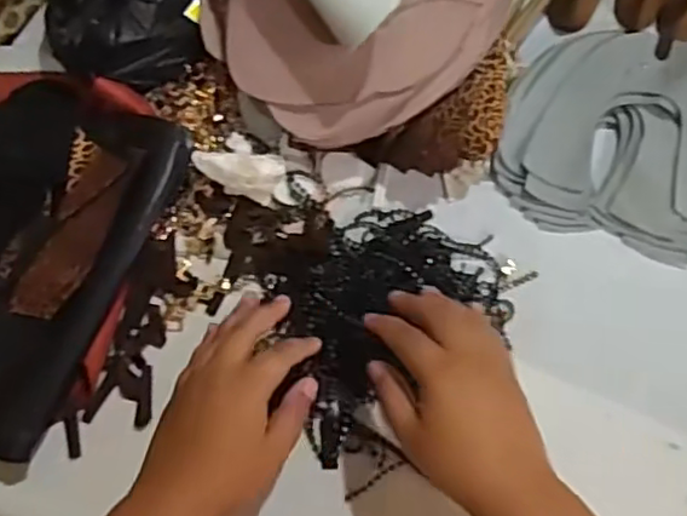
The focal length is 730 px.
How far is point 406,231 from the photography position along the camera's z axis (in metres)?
0.55

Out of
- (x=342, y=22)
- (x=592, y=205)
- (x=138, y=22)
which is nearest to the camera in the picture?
(x=342, y=22)

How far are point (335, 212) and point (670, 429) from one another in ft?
0.93

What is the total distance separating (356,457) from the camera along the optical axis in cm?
49.6

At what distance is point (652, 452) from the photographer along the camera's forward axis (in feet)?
1.69

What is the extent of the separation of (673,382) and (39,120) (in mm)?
506

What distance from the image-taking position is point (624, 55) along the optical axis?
1.974 feet

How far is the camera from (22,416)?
0.47m

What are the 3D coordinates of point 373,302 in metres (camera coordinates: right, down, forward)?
(0.020, 0.029, 0.503)

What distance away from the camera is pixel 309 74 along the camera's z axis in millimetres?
510

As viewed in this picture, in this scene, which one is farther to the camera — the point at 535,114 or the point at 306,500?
the point at 535,114

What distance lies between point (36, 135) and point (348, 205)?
0.24 meters

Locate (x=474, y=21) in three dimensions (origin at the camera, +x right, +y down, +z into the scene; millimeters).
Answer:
(94, -170, 509)

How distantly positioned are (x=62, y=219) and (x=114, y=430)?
149mm

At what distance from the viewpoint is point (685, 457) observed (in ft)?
1.69

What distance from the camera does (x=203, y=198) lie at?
545 mm

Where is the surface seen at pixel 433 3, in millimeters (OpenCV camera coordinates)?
(63, -178, 493)

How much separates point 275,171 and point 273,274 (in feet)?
0.25

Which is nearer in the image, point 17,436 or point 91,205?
point 17,436

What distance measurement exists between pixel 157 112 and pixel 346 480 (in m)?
0.30

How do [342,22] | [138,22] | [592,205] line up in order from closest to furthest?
[342,22]
[138,22]
[592,205]

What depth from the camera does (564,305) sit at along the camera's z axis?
54.7 cm
